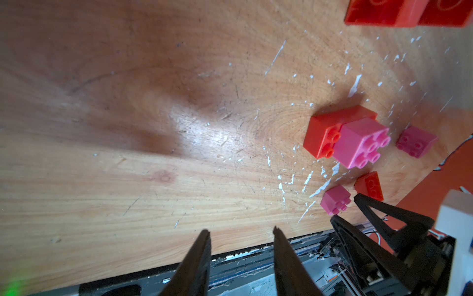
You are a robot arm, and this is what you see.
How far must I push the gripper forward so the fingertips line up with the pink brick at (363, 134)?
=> 52 mm
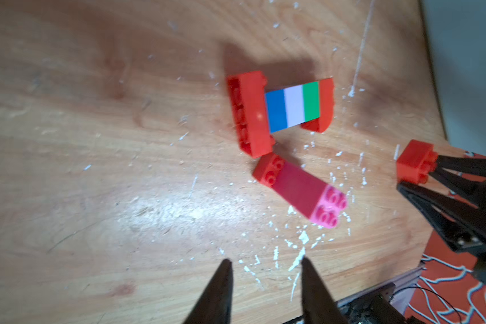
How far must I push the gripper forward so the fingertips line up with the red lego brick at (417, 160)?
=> 113 mm
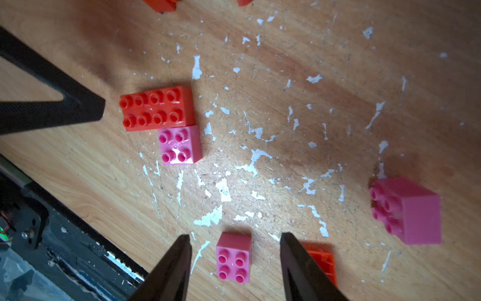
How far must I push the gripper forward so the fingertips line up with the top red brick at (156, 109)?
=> 86 mm
